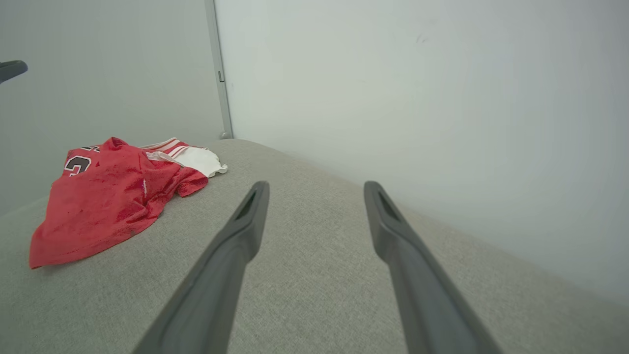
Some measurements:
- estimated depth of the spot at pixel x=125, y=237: 296mm.
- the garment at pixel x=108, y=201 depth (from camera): 312mm.
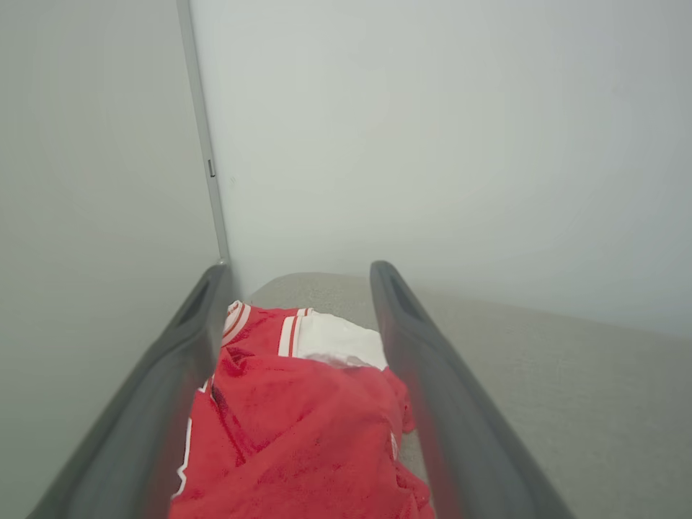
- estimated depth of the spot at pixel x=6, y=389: 423mm.
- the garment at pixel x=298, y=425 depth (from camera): 222mm.
